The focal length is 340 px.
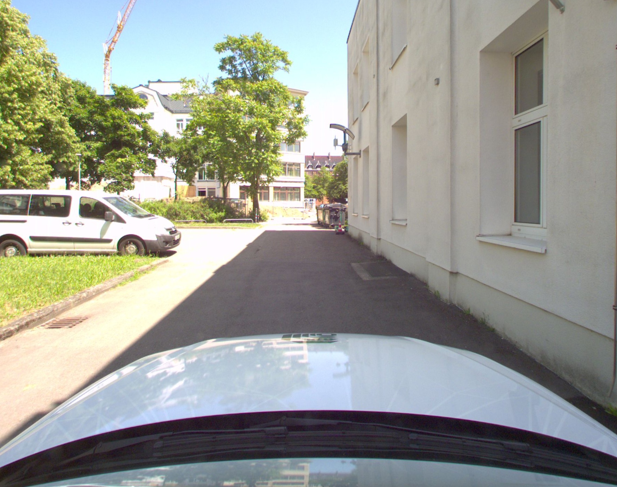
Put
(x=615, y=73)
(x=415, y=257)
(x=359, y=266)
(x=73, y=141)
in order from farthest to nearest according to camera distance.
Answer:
(x=73, y=141), (x=359, y=266), (x=415, y=257), (x=615, y=73)

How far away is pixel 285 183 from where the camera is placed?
56430mm

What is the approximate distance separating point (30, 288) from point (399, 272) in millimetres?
6488

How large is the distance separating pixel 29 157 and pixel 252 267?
15699 millimetres

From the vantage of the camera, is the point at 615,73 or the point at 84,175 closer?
the point at 615,73

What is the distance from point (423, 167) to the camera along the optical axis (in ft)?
19.4

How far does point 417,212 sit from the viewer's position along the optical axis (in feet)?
20.8

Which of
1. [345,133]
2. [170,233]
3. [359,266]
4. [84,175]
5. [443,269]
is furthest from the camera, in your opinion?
[84,175]

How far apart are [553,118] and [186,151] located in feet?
83.8

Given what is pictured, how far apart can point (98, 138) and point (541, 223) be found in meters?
28.3

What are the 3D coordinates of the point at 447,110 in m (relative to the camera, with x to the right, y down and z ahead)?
(1.99, -1.87, 4.64)

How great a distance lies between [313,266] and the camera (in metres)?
7.99

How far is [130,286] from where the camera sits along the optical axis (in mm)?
6289

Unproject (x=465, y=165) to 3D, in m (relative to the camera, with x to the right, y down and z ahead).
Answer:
(2.09, -1.02, 4.40)

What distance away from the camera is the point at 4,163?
14.0 meters

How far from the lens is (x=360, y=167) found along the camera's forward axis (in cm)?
1194

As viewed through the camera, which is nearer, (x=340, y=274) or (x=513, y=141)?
(x=513, y=141)

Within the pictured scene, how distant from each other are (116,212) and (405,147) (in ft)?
25.2

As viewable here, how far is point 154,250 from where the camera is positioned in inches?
362

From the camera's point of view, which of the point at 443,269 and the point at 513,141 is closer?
the point at 513,141

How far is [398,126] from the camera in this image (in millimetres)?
7916

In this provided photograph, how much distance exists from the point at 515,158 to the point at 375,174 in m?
5.17

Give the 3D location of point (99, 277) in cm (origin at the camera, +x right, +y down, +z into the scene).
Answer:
(-389, 60, 636)
